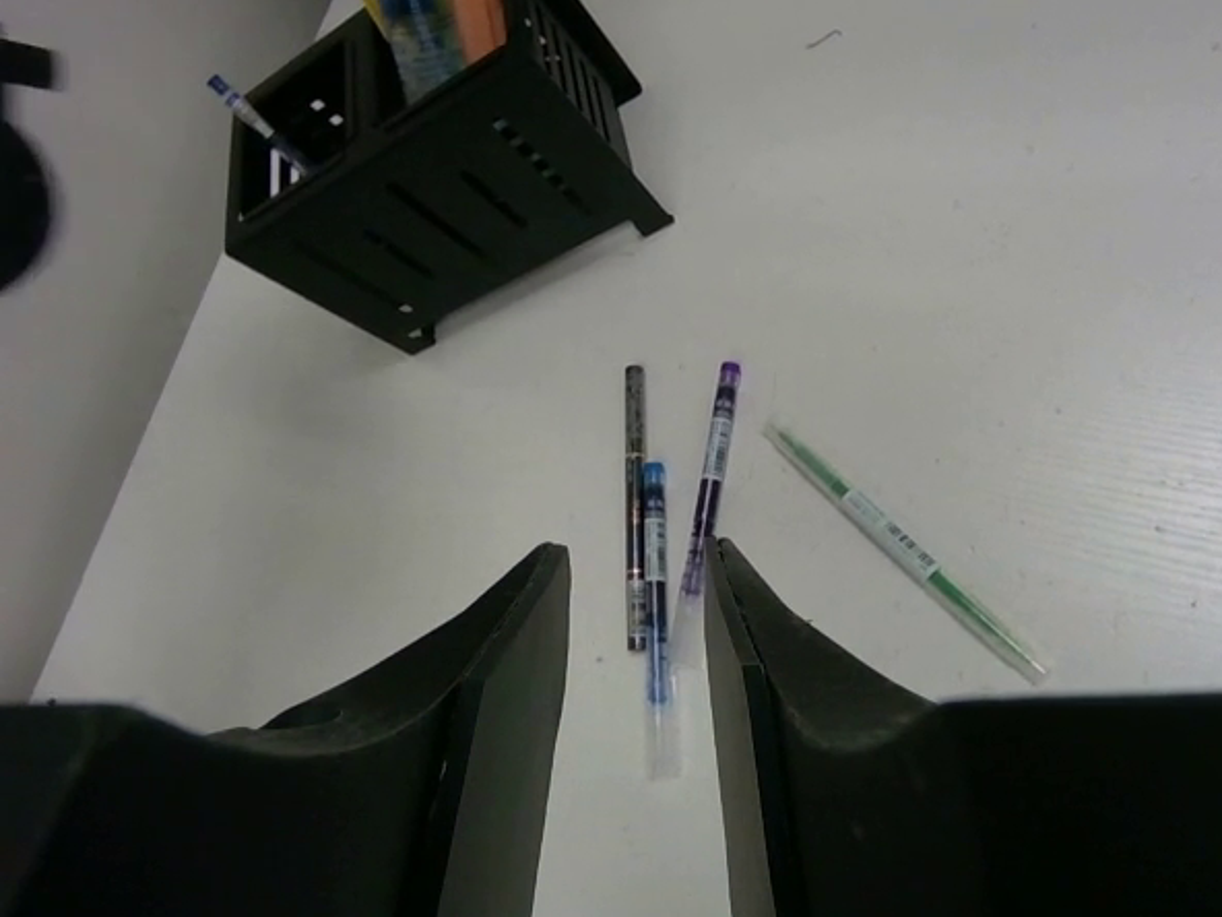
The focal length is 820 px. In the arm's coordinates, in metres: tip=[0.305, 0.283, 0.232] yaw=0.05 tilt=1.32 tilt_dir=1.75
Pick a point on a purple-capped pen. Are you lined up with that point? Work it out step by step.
Purple-capped pen: pixel (727, 393)
Where the gripper would land, going straight down: (902, 688)
Error right in the image ≈ -0.062 m
Error up in the image ≈ 0.139 m
Image right, in the arm's axes = (cos(yaw), sin(yaw)) = (cos(0.05), sin(0.05)) = (0.999, 0.050)
Image up, in the arm's axes = (-sin(yaw), cos(yaw)) = (-0.050, 0.999)
Move = error right * image right + error up * image up = -0.062 * (0.999, 0.050) + 0.139 * (-0.050, 0.999) = (-0.069, 0.136) m
Target = tip + move = (0.305, 0.283) + (-0.069, 0.136) = (0.236, 0.419) m
Length of the move = sqrt((-0.069)^2 + 0.136^2) = 0.153 m
Lined up (within 0.02 m)? 0.153 >= 0.02, so no
